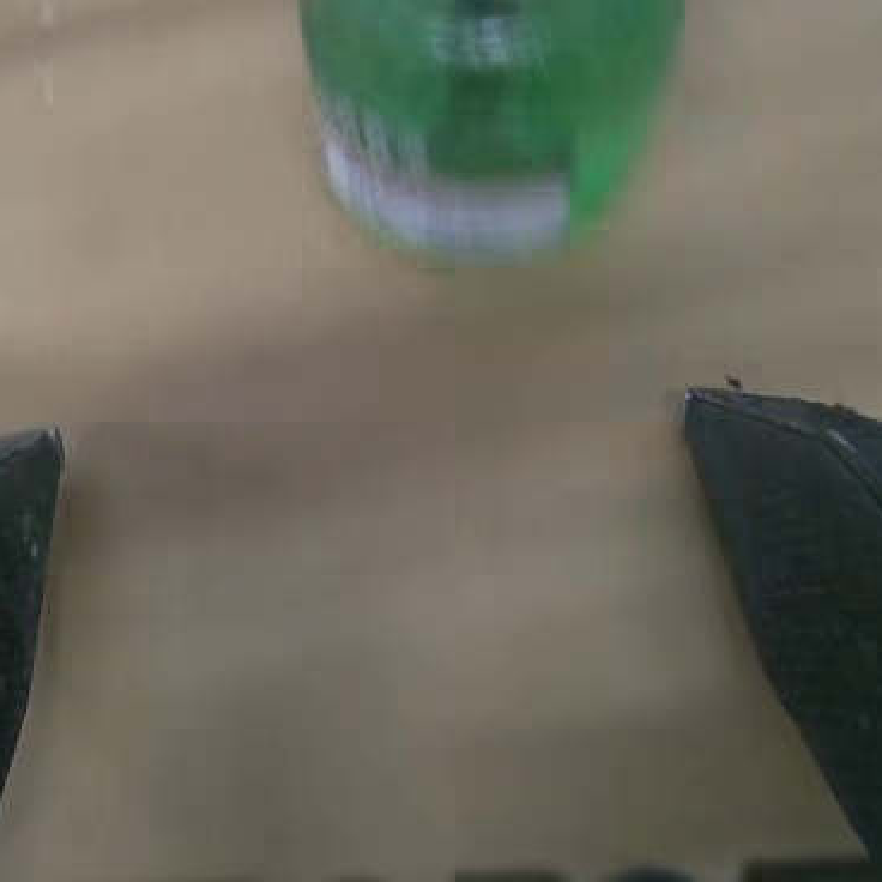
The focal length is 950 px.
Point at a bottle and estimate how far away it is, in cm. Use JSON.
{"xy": [490, 1], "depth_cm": 9.3}
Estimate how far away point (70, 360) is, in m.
0.13
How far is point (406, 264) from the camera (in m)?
0.13
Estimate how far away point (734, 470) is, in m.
0.09
